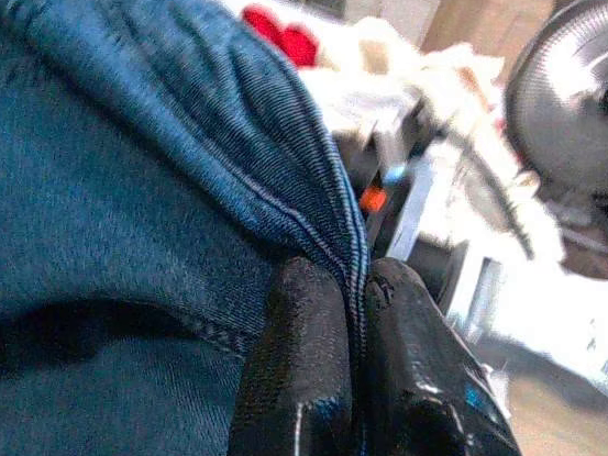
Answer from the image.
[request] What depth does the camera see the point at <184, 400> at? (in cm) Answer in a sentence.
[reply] I'd say 10.9 cm.
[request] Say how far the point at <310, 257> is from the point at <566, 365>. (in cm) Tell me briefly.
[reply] ~17.9 cm
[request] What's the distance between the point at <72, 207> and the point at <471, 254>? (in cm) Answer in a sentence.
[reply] It's about 17.0 cm.
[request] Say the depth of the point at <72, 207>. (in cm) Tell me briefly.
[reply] 10.5 cm or so.
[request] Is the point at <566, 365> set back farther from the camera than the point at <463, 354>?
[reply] Yes
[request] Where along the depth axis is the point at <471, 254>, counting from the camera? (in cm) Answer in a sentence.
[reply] I'd estimate 20.9 cm.
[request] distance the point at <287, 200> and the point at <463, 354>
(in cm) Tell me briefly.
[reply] approx 4.9 cm
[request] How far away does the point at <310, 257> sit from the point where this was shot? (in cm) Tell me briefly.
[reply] About 9.2 cm from the camera.
